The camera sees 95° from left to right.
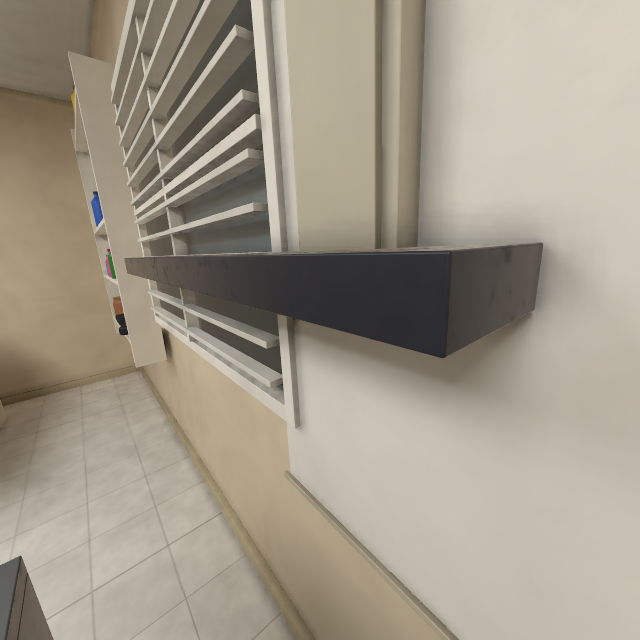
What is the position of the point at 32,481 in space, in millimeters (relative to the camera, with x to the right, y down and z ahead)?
(-1865, 1048, 1878)

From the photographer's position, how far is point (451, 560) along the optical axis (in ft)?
1.261

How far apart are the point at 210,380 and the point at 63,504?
129.0 cm

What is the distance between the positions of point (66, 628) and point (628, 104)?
2018 millimetres

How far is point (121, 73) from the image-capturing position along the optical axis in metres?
1.151

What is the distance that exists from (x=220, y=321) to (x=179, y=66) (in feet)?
2.043

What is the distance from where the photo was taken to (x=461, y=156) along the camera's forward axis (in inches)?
11.10

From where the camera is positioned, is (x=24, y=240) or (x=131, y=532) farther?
(x=24, y=240)

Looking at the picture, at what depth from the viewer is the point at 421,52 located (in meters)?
0.288

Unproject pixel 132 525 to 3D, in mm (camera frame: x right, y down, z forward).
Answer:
(-996, 1092, 1537)

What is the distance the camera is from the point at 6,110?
2613mm

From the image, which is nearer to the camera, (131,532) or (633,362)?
(633,362)

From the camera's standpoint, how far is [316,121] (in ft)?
1.149

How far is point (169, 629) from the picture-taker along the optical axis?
1.103 meters

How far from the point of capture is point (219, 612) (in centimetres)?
114.8

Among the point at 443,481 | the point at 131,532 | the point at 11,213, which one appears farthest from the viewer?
the point at 11,213

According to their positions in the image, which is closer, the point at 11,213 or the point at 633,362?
the point at 633,362

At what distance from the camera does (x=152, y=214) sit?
3.867 ft

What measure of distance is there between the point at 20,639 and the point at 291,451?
17.81 inches

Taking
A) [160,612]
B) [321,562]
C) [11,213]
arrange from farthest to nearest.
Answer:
[11,213]
[160,612]
[321,562]

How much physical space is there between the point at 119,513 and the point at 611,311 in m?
2.216

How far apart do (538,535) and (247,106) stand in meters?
0.736

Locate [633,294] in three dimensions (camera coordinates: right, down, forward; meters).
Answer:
(0.229, -0.019, 0.211)
